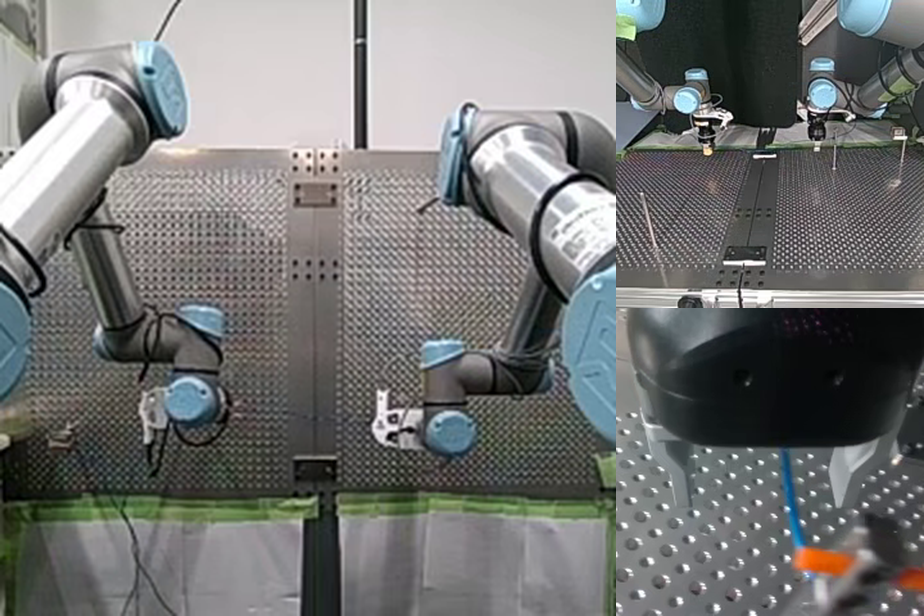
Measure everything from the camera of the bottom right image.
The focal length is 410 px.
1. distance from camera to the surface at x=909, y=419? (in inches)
roughly 15.5 in
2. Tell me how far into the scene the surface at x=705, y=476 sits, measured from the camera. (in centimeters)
roughly 27.8 cm
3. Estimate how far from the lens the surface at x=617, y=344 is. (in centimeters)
roughly 35.7 cm
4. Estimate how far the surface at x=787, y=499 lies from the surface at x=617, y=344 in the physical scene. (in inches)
roughly 8.2 in
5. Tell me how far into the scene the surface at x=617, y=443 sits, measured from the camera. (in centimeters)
roughly 27.5 cm
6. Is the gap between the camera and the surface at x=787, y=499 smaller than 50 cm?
yes
